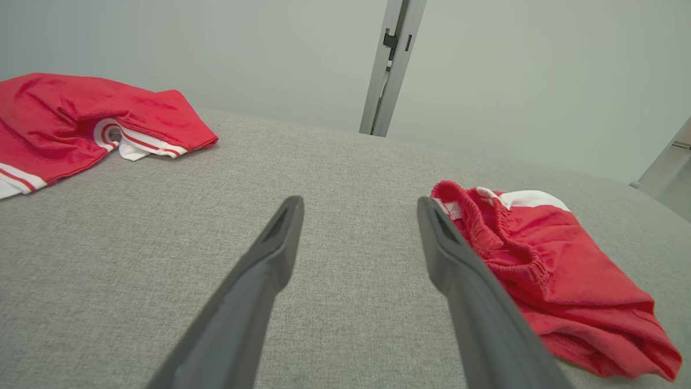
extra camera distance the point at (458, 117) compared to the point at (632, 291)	22 inches
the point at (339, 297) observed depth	8 inches
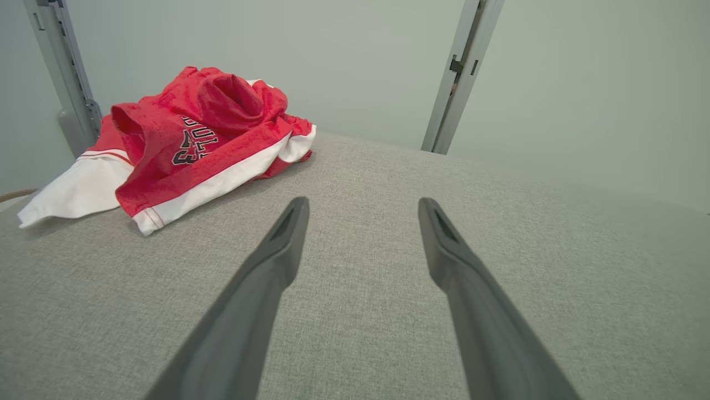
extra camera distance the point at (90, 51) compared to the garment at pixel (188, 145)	18 inches
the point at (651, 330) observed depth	8 inches
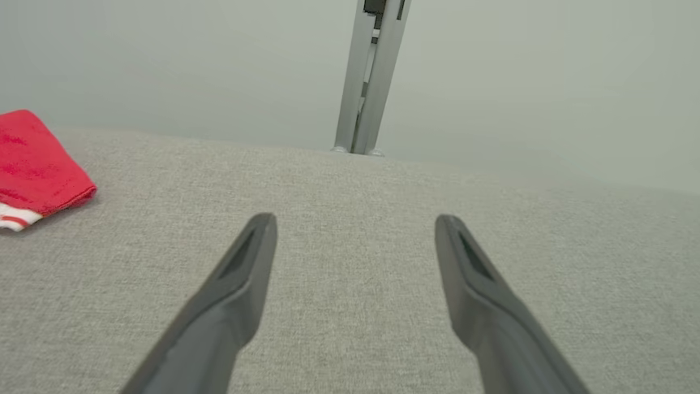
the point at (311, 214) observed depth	12 inches
